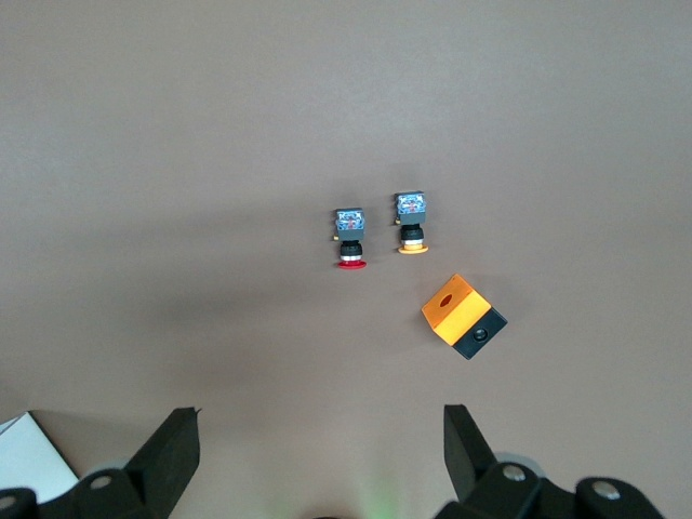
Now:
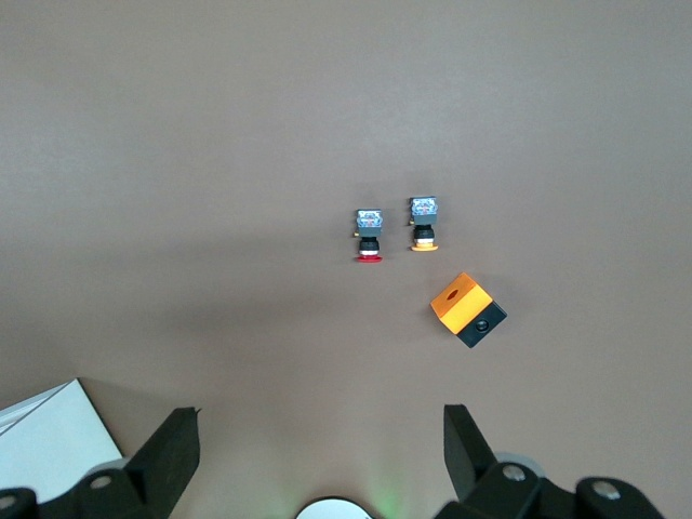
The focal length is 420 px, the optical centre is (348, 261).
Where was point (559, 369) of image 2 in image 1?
[562, 372]
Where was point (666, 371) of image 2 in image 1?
[674, 368]
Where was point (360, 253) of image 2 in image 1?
[341, 259]
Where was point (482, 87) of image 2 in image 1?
[473, 64]
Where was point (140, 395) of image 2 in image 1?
[104, 424]
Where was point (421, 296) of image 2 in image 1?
[411, 303]
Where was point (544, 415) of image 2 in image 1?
[546, 421]
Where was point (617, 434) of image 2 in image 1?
[623, 435]
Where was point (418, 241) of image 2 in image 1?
[406, 243]
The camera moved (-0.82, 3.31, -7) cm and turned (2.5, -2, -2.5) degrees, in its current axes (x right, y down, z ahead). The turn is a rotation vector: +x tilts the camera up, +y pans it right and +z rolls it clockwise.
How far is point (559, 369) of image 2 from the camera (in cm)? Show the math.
In image 1: (562, 372)
Lens distortion: small
Without the rotation = (562, 372) rotated by (-2.5, 2, 2.5) degrees = (578, 404)
Parallax in y = 404 - 369 = 35 px
Pixels from centre = 404 - 261 = 143 px
Depth = (focal length × move down - pixels from centre × move ahead) / parallax = (420 × 3.31 - 143 × (-7)) / 35 = (1390.2 - (-1001)) / 35 = 2391.2 / 35 = 68.3 cm
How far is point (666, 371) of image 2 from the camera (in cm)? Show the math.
In image 1: (674, 368)
Lens distortion: small
Without the rotation = (674, 368) rotated by (-2.5, 2, 2.5) degrees = (697, 406)
Parallax in y = 406 - 371 = 35 px
Pixels from centre = 406 - 261 = 145 px
Depth = (focal length × move down - pixels from centre × move ahead) / parallax = (420 × 3.31 - 145 × (-7)) / 35 = (1390.2 - (-1015)) / 35 = 2405.2 / 35 = 68.7 cm
